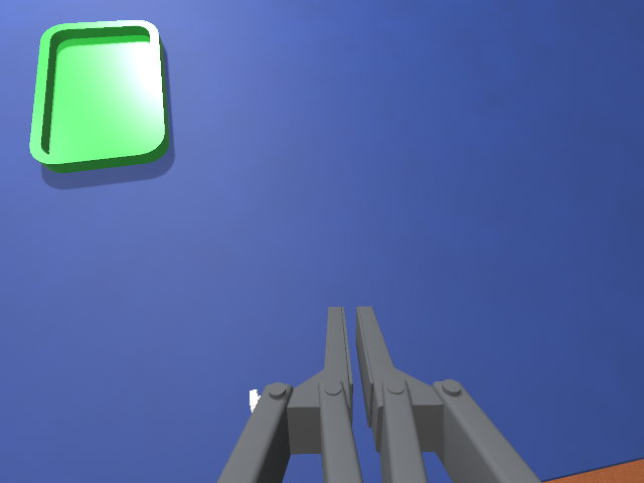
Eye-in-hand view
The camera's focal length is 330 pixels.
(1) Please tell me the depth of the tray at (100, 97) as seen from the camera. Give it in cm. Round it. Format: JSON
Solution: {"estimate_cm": 30}
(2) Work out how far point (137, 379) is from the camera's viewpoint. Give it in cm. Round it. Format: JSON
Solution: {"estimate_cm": 22}
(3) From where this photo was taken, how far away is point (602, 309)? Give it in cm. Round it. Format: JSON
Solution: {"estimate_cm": 27}
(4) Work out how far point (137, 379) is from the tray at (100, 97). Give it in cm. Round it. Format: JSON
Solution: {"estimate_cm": 25}
